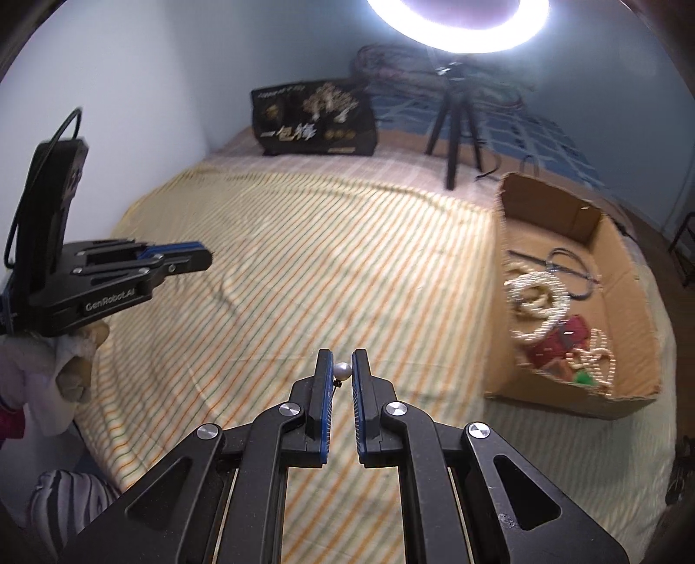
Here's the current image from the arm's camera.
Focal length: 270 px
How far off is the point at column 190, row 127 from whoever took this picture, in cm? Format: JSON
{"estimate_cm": 45.7}
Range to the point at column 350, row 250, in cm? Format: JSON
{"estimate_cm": 27.6}
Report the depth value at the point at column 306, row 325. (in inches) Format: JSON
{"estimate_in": 8.8}
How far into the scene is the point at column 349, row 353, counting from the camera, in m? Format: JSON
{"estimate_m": 0.204}
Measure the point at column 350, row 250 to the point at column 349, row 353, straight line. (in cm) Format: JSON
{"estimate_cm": 11.6}
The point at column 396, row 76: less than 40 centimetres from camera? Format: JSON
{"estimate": false}
